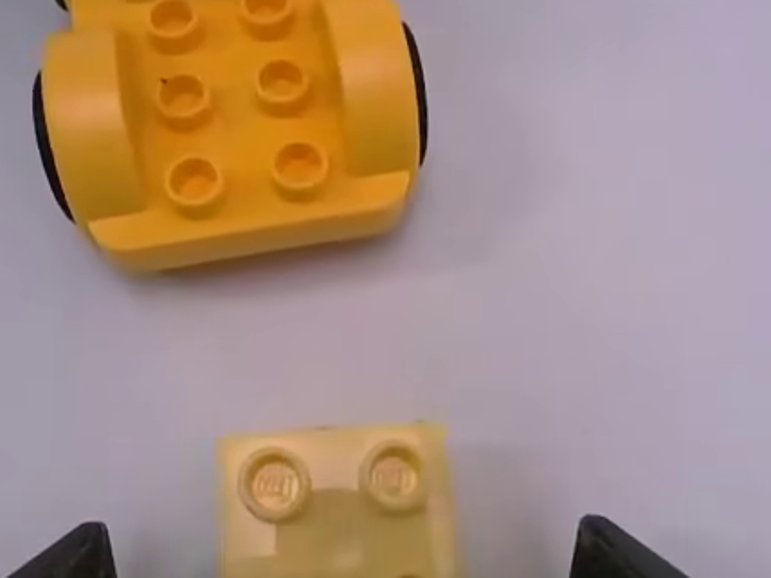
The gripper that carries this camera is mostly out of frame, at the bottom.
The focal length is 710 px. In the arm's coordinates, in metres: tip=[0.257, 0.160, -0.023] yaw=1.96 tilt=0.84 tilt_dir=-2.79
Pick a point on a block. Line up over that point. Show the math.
Block: at (341, 577)
Going straight down, the gripper lands at: (346, 560)
Error right in the image ≈ -0.001 m
Error up in the image ≈ -0.003 m
Image right, in the arm's axes = (cos(yaw), sin(yaw)) = (cos(1.96), sin(1.96)) = (-0.379, 0.925)
Image up, in the arm's axes = (-sin(yaw), cos(yaw)) = (-0.925, -0.379)
Move = error right × image right + error up × image up = -0.001 × (-0.379, 0.925) + (-0.003) × (-0.925, -0.379) = (0.003, 0.000) m
Target = tip + move = (0.257, 0.160) + (0.003, 0.000) = (0.260, 0.160) m
Distance to move = √(0.003² + 0.000²) = 0.003 m
Lined up to begin with (within 0.02 m)? 0.003 < 0.02, so yes
